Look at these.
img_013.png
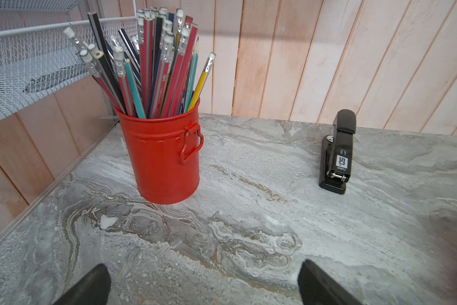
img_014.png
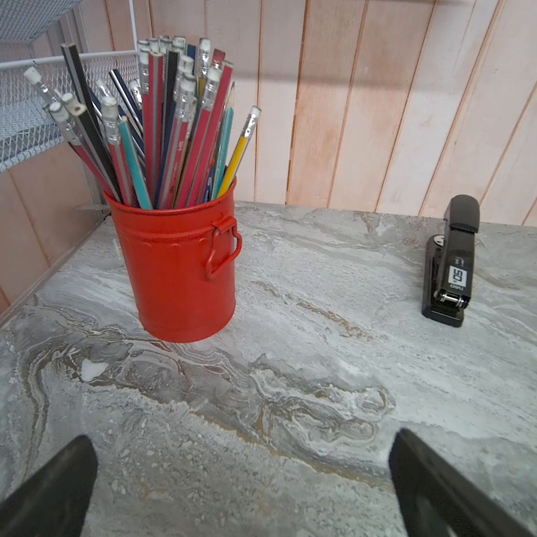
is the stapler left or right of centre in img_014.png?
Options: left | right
right
